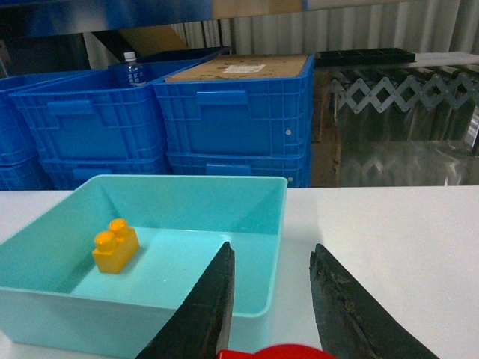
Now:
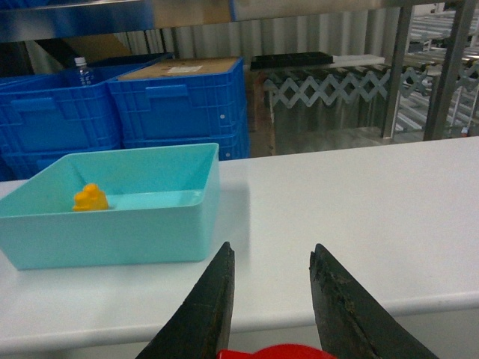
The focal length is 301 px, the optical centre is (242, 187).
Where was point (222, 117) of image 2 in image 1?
[288, 132]
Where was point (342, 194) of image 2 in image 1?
[463, 266]
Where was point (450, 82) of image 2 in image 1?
out of view
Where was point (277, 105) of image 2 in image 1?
[342, 109]
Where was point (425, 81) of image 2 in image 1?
out of view
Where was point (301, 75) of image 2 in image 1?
[373, 76]
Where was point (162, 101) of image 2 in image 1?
[215, 109]
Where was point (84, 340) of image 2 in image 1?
out of view
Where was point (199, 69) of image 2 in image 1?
[261, 70]
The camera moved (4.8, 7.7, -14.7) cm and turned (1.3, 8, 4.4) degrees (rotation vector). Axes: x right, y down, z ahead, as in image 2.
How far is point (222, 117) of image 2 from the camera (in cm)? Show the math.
In image 1: (288, 132)
Lens distortion: small
With the camera's turn undone = (288, 132) rotated by (-1.3, -8, -4.4) degrees = (242, 138)
Shift in y = 138 − 117 = 21 px
Pixels from centre = 138 − 187 = -49 px
Depth = (focal length × move down − pixels from centre × move ahead) ÷ shift = (301 × 7.7 − (-49) × (-14.7)) ÷ 21 = (2317.7 − 720.3) ÷ 21 = 1597.4 ÷ 21 = 76.1 cm
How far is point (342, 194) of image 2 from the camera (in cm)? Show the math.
In image 1: (463, 266)
Lens distortion: small
With the camera's turn undone = (463, 266) rotated by (-1.3, -8, -4.4) degrees = (410, 252)
Shift in x = 410 − 342 = 68 px
Pixels from centre = 410 − 242 = 168 px
Depth = (focal length × move right − pixels from centre × move ahead) ÷ shift = (301 × 4.8 − 168 × (-14.7)) ÷ 68 = (1444.8 − (-2469.6)) ÷ 68 = 3914.4 ÷ 68 = 57.6 cm
